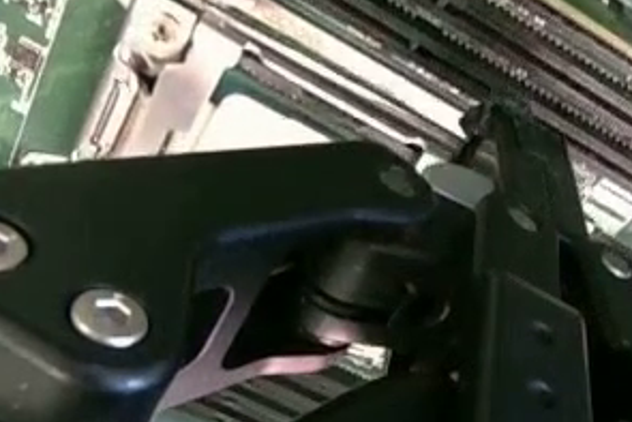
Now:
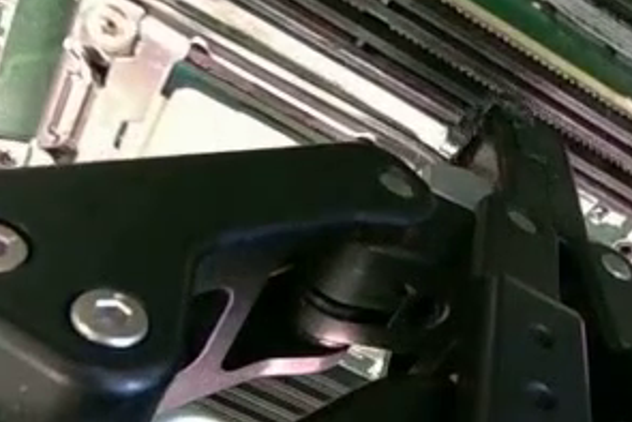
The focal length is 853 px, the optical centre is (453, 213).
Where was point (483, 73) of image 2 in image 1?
[537, 76]
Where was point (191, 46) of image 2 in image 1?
[243, 52]
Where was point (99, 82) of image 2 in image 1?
[146, 91]
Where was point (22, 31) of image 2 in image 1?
[67, 41]
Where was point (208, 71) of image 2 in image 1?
[258, 79]
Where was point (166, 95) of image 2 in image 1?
[214, 103]
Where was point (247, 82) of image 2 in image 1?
[298, 89]
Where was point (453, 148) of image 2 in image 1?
hidden
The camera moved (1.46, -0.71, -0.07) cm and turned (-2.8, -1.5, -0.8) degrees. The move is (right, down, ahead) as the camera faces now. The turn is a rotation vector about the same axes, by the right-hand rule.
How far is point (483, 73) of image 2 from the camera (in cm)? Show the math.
Match in image 1: (537, 76)
Lens distortion: small
With the camera's turn undone = (537, 76) rotated by (2.8, 1.5, 0.8) degrees = (563, 34)
Shift in x = 563 − 483 = 80 px
Pixels from centre = 563 − 453 = 110 px
Depth = (focal length × move right − pixels from centre × move ahead) ÷ shift = (853 × 1.46 − 110 × (-0.07)) ÷ 80 = (1245.38 − (-7.7)) ÷ 80 = 1253.08 ÷ 80 = 15.7 cm
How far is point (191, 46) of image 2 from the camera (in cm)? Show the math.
Match in image 1: (243, 52)
Lens distortion: small
With the camera's turn undone = (243, 52) rotated by (2.8, 1.5, 0.8) degrees = (267, 7)
Shift in x = 267 − 191 = 76 px
Pixels from centre = 267 − 453 = -186 px
Depth = (focal length × move right − pixels from centre × move ahead) ÷ shift = (853 × 1.46 − (-186) × (-0.07)) ÷ 76 = (1245.38 − 13.02) ÷ 76 = 1232.36 ÷ 76 = 16.2 cm
